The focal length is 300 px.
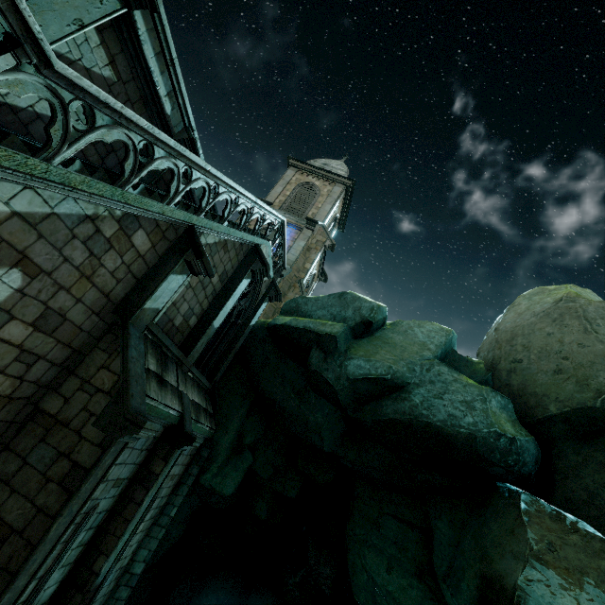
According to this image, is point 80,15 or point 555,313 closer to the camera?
point 80,15

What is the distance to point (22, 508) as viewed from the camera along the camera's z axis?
14.2ft

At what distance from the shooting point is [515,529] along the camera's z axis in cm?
644

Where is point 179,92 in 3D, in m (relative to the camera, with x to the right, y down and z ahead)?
(-3.19, -5.43, 7.82)

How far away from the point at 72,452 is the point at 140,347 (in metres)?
1.95

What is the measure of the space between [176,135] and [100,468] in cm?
808

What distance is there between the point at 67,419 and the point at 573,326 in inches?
428

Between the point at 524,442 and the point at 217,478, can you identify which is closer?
the point at 524,442

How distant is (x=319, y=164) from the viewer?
25.9 meters

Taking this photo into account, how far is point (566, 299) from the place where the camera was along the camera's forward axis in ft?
26.3

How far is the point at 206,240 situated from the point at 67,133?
13.5 ft

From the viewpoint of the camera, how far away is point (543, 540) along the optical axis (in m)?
6.01

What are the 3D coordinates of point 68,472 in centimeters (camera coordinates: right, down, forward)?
(-353, 256, 456)

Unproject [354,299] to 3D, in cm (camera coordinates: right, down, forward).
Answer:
(182, -12, 1066)

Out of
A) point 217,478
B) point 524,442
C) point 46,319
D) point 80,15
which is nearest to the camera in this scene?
point 46,319

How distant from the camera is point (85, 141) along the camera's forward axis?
4.00 meters

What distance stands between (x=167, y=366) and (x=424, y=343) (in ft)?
24.9

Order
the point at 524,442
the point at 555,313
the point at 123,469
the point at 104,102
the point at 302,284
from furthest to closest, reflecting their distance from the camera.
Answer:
the point at 302,284
the point at 555,313
the point at 524,442
the point at 123,469
the point at 104,102

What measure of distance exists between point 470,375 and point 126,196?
9.75 meters

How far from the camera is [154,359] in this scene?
6.57 meters

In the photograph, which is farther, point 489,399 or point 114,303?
point 489,399

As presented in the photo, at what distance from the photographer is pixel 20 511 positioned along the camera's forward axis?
4305mm

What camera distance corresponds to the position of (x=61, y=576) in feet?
20.1
